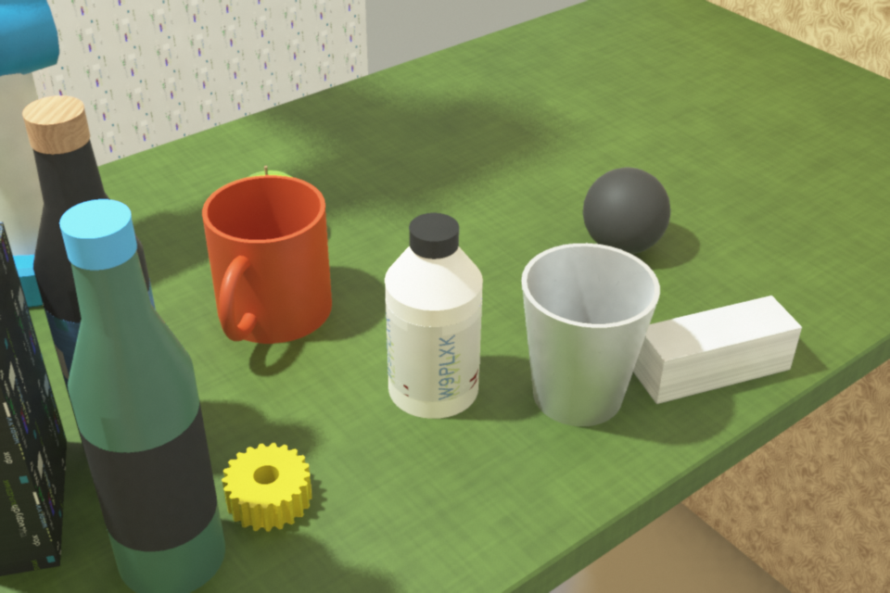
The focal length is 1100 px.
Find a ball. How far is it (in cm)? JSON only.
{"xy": [627, 209], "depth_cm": 80.9}
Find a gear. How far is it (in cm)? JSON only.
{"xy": [267, 486], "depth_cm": 63.7}
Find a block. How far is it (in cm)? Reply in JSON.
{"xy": [717, 348], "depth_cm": 71.1}
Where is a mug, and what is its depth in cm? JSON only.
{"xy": [270, 269], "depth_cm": 72.8}
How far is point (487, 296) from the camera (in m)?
0.811
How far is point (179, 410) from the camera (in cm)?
53.1
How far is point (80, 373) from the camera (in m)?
0.515
